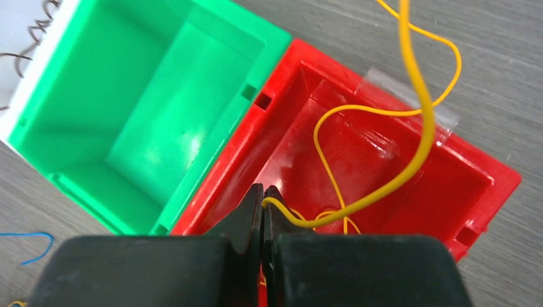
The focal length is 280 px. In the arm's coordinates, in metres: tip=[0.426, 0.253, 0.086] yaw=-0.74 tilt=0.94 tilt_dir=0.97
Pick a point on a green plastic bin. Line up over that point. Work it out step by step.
Green plastic bin: pixel (161, 66)
Where the gripper would land: (280, 184)
Error right in the picture ≈ -0.100 m
Error up in the picture ≈ 0.098 m
Picture right, in the arm's axes = (cos(yaw), sin(yaw)) = (cos(-0.74), sin(-0.74)) = (0.738, -0.674)
Picture up, in the arm's axes = (-sin(yaw), cos(yaw)) = (0.674, 0.738)
Move = error right × picture right + error up × picture up = -0.100 × (0.738, -0.674) + 0.098 × (0.674, 0.738) = (-0.008, 0.140) m
New position = tip + move = (0.426, 0.253) + (-0.008, 0.140) = (0.418, 0.393) m
Distance to move = √((-0.008)² + 0.140²) = 0.140 m
Lined up already (within 0.02 m)? 0.140 ≥ 0.02, so no
